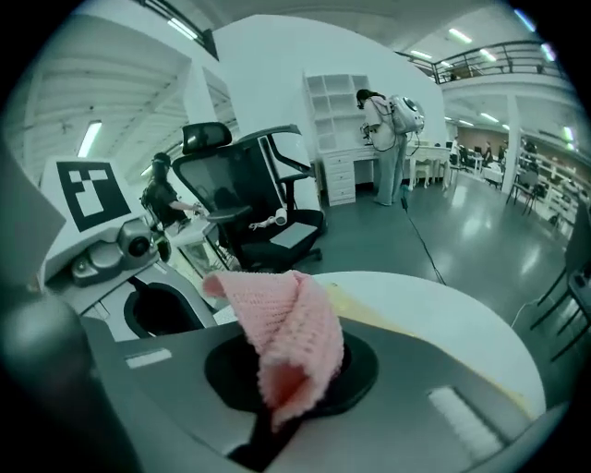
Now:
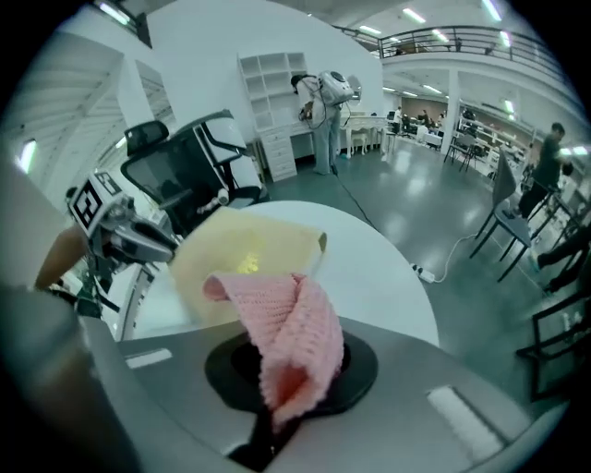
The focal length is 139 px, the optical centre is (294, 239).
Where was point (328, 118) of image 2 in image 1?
[396, 146]
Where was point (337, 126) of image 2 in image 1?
[403, 154]
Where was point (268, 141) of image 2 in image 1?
[330, 164]
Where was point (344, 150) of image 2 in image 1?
[406, 181]
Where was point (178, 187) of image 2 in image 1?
[235, 197]
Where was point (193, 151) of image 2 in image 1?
[255, 162]
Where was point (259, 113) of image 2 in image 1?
[322, 134]
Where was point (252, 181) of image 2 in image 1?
[313, 204]
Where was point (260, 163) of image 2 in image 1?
[319, 185]
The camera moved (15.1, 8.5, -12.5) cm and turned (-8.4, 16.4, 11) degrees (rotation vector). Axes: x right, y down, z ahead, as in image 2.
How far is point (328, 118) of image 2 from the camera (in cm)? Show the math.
In image 1: (396, 146)
Lens distortion: too large to triangulate
Depth ≈ 138.1 cm
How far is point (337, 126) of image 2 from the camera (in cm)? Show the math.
In image 1: (403, 154)
Lens distortion: too large to triangulate
Depth ≈ 149.2 cm
